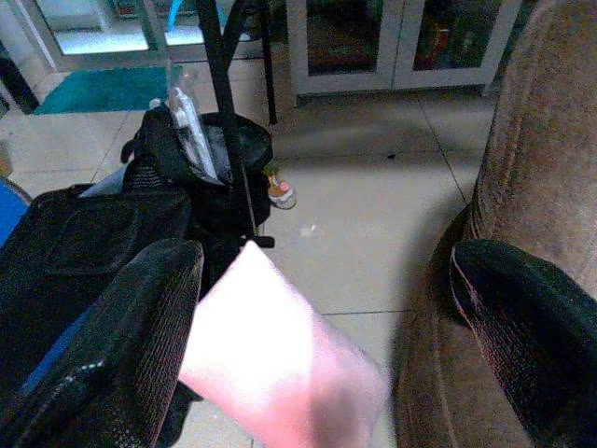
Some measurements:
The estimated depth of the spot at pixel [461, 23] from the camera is 47.9 in.
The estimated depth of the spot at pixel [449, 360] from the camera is 16.3 in.
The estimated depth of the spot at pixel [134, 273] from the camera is 2.9 in.
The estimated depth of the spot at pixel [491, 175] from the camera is 12.5 in.
